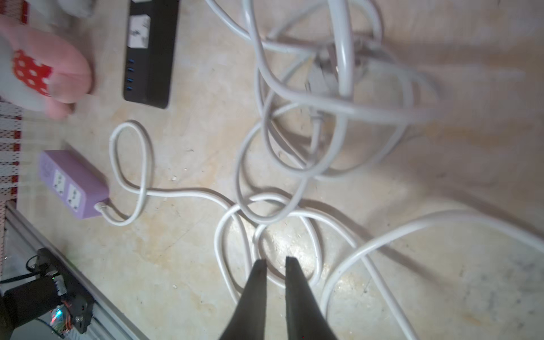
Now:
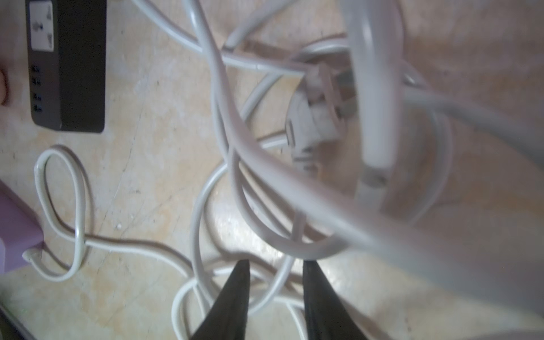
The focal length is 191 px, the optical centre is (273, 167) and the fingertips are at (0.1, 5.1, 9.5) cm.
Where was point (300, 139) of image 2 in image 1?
[315, 92]
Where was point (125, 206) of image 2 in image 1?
[180, 163]
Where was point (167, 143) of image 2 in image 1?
[217, 112]
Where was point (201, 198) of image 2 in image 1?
[241, 149]
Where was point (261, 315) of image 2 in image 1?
[282, 233]
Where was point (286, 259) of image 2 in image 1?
[301, 183]
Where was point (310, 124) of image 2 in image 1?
[321, 80]
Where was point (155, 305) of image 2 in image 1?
[198, 239]
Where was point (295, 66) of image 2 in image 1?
[312, 47]
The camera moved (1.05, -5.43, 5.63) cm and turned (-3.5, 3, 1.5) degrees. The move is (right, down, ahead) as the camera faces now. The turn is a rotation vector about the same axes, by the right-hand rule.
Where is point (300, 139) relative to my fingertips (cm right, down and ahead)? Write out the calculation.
Match in image 1: (315, 92)
Lens distortion: small, but non-square pixels can throw off triangulation
Depth ≈ 9.9 cm
Right of the camera = (x - centre x) × depth / focal length = (300 - 273) × 9.9 / 191 = 1.4 cm
Down from the camera = (y - centre y) × depth / focal length = (139 - 167) × 9.9 / 191 = -1.5 cm
Offset = (right, down, depth) - fingertips = (1.4, -1.5, 9.9) - (0.1, 5.1, 9.5) = (1.3, -6.6, 0.4) cm
If I closed now, would that point be between the fingertips? no
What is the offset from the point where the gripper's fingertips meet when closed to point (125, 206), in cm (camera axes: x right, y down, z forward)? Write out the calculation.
Match in image 1: (180, 163)
Lens distortion: small
Corrected for the turn = (180, 163) rotated by (3.5, -3, -1.5) degrees = (167, 154)
Shift in y = 154 - 206 = -52 px
Pixels from centre = 154 - 167 = -13 px
Depth = (focal length × move down - pixels from centre × move ahead) / shift = (191 × (-5.43) - (-13) × 5.63) / (-52) = (-1037.13 - (-73.19)) / (-52) = -963.94 / (-52) = 18.5 cm
Right of the camera ≈ -14.4 cm
Down from the camera ≈ 3.6 cm
Offset = (right, down, depth) - fingertips = (-14.4, 3.6, 18.5) - (0.1, 5.1, 9.5) = (-14.5, -1.5, 9.0) cm
If I closed now, would that point be between the fingertips? no
